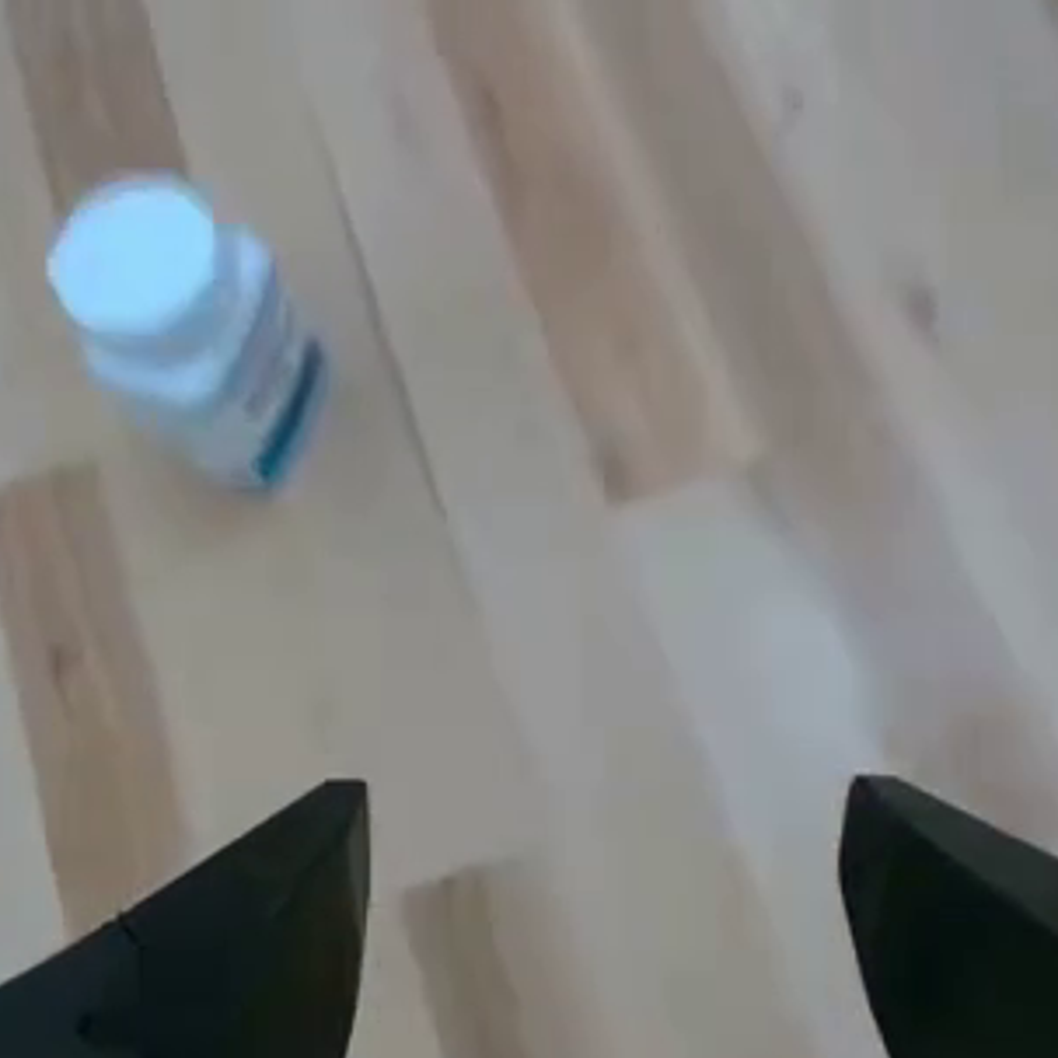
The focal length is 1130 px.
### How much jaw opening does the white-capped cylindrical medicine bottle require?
5.2 centimetres

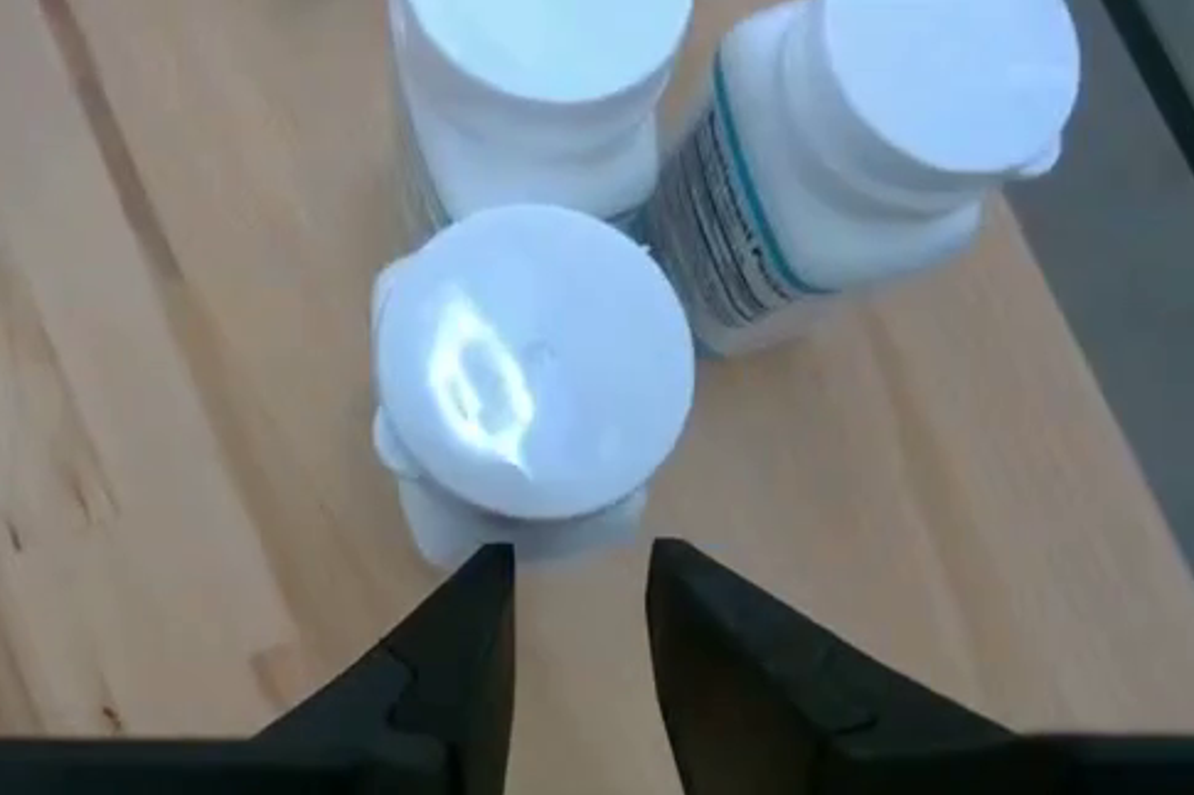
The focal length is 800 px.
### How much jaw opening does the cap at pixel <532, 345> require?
3.9 centimetres

